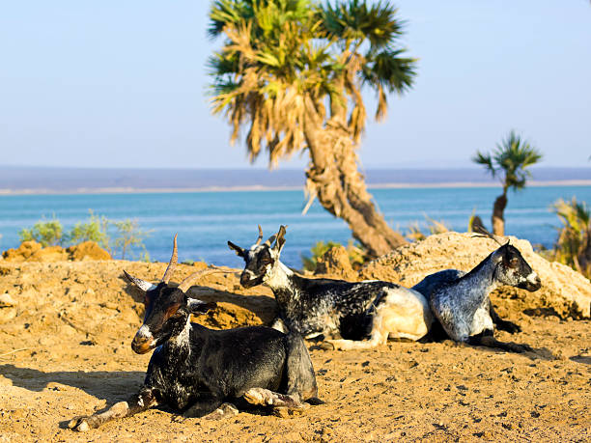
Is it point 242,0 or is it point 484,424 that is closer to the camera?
point 484,424

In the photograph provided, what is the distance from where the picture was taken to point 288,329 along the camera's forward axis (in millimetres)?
8898

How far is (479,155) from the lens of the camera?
21875mm

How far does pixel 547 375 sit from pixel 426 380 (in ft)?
4.11

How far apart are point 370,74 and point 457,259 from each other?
11370 millimetres

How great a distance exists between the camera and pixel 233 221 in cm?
6247

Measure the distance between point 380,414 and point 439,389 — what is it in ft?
3.48

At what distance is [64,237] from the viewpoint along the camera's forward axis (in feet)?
62.6

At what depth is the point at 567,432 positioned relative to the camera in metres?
5.44

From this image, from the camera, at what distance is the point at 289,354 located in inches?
243

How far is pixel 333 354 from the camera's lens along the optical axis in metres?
8.41

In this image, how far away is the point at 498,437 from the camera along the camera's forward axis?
535cm

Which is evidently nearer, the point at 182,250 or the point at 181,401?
the point at 181,401

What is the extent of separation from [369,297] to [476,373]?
201 cm

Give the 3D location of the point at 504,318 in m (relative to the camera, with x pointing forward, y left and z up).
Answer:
(10.52, -3.07, -1.42)

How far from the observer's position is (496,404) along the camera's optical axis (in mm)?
6230

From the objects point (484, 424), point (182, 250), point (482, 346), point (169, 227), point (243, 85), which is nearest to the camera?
point (484, 424)

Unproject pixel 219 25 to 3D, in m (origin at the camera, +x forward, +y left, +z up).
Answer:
(21.34, 2.26, 5.84)

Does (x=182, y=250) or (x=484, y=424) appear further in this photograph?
(x=182, y=250)

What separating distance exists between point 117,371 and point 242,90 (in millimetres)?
12902

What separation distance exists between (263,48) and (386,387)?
1422cm

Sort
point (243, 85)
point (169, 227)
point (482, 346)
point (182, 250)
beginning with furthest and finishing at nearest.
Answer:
point (169, 227) → point (182, 250) → point (243, 85) → point (482, 346)

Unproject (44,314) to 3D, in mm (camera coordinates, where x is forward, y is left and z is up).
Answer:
(9375, 3276, -1212)
